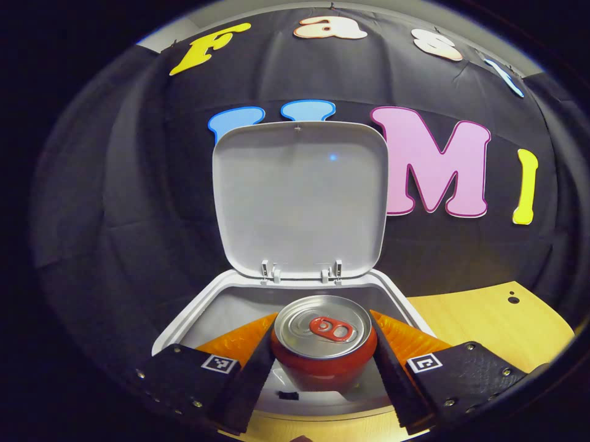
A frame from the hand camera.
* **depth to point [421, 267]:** 47.2 centimeters
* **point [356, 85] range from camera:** 37.1 centimeters
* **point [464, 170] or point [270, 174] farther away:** point [464, 170]
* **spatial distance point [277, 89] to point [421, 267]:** 69.3 centimeters
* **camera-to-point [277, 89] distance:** 40.5 centimeters
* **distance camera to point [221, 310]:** 21.4 centimeters
